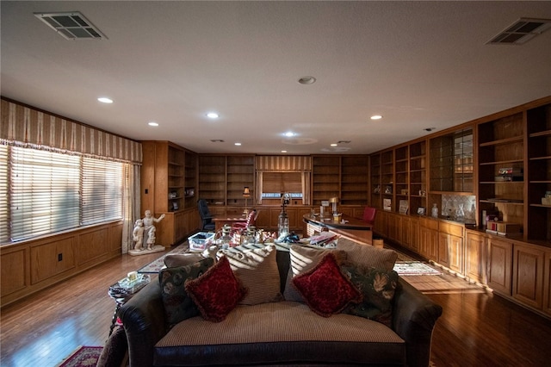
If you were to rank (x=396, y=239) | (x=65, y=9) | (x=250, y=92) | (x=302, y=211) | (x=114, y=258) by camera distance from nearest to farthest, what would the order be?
(x=65, y=9) < (x=250, y=92) < (x=114, y=258) < (x=396, y=239) < (x=302, y=211)

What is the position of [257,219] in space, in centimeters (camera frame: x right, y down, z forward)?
(-58, 117, 827)

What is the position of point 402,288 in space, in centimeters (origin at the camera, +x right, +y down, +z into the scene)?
(104, 86, 207)

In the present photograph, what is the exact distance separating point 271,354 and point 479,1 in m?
2.49

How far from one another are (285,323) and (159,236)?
193 inches

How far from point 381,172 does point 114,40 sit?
7302 millimetres

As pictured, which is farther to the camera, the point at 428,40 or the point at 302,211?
the point at 302,211

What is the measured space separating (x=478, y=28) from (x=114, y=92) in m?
3.29

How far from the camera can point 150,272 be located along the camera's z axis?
8.54 feet

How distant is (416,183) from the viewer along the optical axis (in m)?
5.79

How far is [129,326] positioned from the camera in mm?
1705

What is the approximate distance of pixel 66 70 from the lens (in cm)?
225

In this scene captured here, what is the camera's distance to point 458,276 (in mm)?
4180

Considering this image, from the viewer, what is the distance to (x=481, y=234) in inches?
148

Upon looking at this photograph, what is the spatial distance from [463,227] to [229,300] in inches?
158

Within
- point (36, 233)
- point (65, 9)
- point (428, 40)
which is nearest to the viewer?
point (65, 9)

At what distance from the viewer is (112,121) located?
13.5 feet

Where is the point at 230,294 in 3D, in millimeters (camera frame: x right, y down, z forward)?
(-370, 907, 2070)

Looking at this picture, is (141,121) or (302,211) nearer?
(141,121)

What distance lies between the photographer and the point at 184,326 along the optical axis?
6.13 ft

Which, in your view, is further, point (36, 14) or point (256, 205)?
point (256, 205)

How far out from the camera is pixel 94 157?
455cm

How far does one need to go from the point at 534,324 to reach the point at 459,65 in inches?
113
